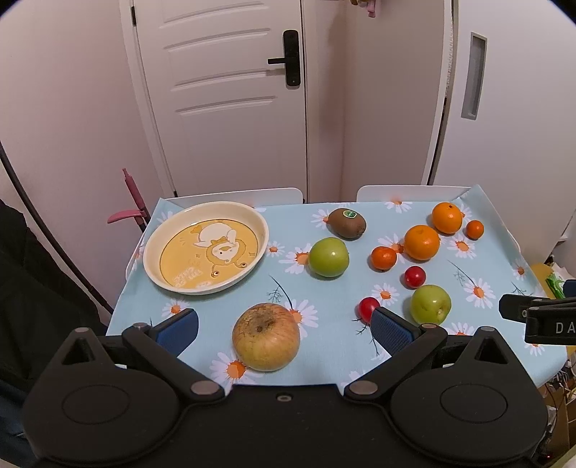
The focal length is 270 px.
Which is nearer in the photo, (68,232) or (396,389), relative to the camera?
(396,389)

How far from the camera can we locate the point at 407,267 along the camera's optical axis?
380 millimetres

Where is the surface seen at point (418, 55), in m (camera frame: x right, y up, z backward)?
(0.298, 0.432, -0.426)

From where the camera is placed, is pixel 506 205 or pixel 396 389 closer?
pixel 396 389

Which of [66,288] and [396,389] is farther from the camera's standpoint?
[66,288]

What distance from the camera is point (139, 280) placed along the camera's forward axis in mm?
370

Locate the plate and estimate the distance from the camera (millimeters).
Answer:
(155, 266), 386 millimeters

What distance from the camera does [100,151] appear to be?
830mm

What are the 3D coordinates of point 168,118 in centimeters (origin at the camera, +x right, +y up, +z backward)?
(-58.2, 65.6, -114.8)

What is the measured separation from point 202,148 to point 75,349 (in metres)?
1.38

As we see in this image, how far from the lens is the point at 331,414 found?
5.2 centimetres

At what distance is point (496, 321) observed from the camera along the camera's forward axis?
29.1 cm

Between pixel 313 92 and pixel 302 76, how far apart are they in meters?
0.10

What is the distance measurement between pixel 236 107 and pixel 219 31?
0.40 metres

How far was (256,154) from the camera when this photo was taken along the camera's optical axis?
4.334 ft

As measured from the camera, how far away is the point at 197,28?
0.85 m

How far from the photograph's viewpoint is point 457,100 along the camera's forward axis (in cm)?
40.6

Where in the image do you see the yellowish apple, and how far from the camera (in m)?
(265, 337), 0.251 m

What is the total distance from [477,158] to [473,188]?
0.12m
